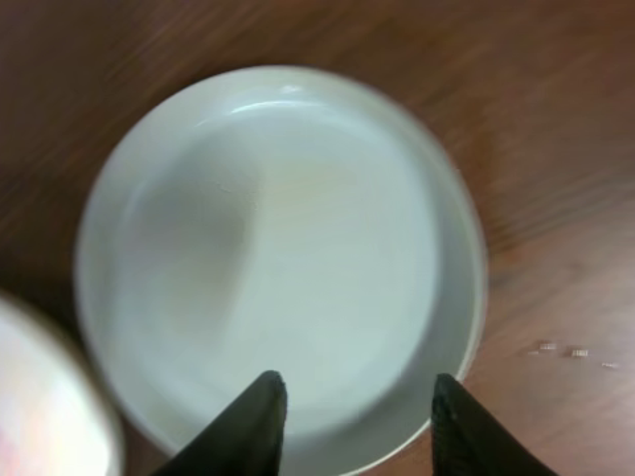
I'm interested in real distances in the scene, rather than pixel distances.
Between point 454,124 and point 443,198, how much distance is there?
0.123ft

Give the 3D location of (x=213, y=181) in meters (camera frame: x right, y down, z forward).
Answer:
(-0.051, -0.028, 0.220)

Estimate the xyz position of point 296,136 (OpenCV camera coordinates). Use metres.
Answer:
(-0.009, -0.048, 0.207)

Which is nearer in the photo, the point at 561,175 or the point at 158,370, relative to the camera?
the point at 561,175

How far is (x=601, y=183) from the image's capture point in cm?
18.4

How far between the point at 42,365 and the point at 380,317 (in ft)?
0.578

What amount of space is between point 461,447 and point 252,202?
0.169 m

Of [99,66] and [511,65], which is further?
[99,66]

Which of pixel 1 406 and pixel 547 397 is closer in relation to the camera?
pixel 547 397

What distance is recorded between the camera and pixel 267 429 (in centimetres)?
8.3

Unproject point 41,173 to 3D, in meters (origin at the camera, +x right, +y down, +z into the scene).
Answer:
(-0.150, -0.035, 0.247)

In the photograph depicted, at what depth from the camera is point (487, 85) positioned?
0.193 metres

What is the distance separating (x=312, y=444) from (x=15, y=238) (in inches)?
7.85

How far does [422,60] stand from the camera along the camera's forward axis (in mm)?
199

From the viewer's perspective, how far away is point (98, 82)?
23.7 centimetres

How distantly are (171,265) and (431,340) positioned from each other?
13.7 cm

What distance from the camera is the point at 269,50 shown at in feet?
0.705

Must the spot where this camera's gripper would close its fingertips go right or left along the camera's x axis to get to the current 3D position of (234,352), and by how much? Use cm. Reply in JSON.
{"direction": "left", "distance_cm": 5.0}

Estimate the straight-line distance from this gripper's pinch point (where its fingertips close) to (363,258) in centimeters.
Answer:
11.7

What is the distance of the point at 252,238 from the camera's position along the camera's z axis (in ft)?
0.720

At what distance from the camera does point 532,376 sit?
19.5cm

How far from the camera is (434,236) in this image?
196mm

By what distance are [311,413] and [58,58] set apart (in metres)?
0.231

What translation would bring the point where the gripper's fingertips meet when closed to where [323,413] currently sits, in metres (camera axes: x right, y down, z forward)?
(-0.005, 0.054, 0.122)

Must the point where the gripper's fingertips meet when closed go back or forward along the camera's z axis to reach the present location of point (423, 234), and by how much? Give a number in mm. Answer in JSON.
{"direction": "forward", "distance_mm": 104}
